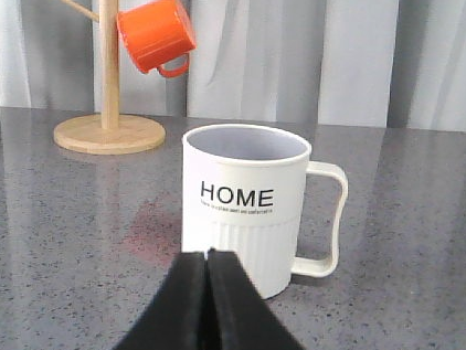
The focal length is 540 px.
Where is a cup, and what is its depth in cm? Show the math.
Location: (157, 33)
Edges: (128, 51), (191, 28)
Size in pixels = √((191 - 128)² + (51 - 28)²) = 67 px
True size ≈ 7.4 cm
Distance from the camera = focal length · true size / size in pixels = 540 · 7.4 / 67 = 59.6 cm
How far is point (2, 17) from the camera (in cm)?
73.6
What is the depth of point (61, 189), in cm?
50.9
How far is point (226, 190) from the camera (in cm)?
32.1
